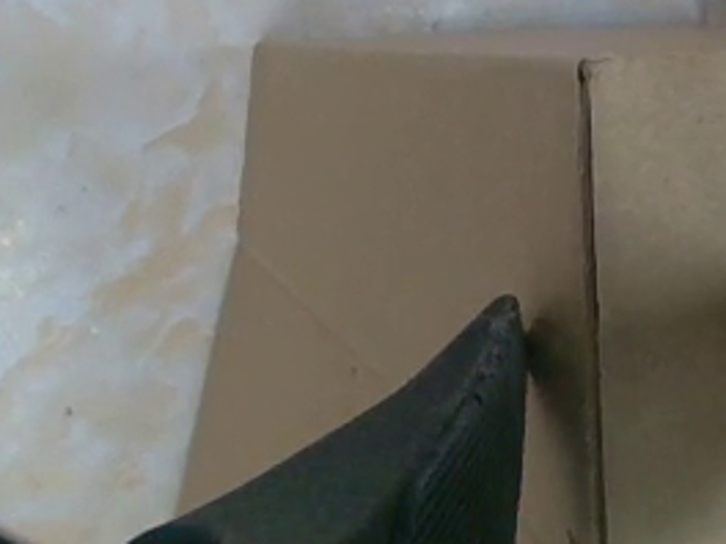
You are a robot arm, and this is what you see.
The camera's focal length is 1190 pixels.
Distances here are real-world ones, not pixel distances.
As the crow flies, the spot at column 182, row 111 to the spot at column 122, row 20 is 3.1 centimeters.
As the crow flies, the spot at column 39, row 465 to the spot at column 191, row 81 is 11.8 centimeters.
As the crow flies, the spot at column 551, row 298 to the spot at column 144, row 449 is 26.3 centimeters.
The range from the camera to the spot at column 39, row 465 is 38.0 centimeters.
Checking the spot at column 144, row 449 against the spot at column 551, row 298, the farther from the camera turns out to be the spot at column 144, row 449.
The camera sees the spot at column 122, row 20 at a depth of 36.3 centimeters.
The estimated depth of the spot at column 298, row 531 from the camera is 8.3 centimeters.
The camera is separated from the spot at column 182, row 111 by 37.3 centimeters.
